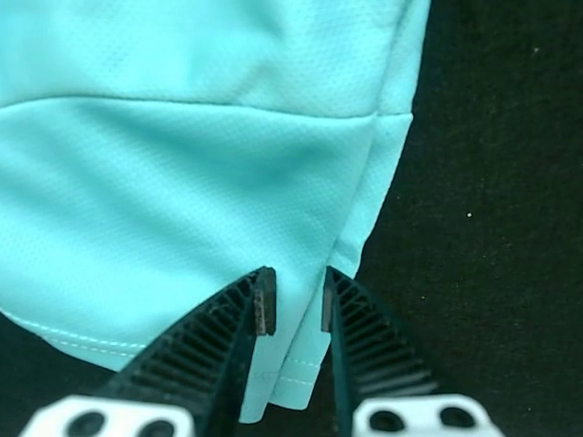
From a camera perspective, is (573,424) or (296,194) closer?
(296,194)

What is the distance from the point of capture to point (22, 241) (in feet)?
0.45

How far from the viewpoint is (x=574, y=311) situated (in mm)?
151

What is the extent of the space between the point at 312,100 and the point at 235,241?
4.9 cm

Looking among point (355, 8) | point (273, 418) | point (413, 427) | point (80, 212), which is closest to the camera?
point (413, 427)

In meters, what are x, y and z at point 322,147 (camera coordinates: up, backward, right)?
(0.020, -0.118, 0.009)

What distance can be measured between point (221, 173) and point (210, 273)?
33mm

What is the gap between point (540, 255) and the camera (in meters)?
0.14

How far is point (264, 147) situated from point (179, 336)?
0.06 metres

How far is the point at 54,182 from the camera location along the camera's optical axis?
131mm

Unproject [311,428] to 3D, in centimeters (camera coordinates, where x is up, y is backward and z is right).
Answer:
(-8.6, -17.7, 0.8)

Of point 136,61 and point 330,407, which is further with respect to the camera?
point 330,407

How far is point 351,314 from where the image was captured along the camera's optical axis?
0.351ft

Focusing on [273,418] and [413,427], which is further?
[273,418]

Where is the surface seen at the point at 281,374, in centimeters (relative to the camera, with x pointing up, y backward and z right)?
(-5.5, -15.1, -0.4)

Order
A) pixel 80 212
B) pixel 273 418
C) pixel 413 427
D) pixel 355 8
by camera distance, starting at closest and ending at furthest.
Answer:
1. pixel 413 427
2. pixel 355 8
3. pixel 80 212
4. pixel 273 418

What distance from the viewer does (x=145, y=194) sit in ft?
0.43

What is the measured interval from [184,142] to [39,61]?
45 mm

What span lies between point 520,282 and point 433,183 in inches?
1.90

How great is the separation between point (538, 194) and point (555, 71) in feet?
0.12

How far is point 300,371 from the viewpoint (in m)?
0.15

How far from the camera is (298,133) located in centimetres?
11.7

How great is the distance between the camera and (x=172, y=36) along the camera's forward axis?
0.12 m
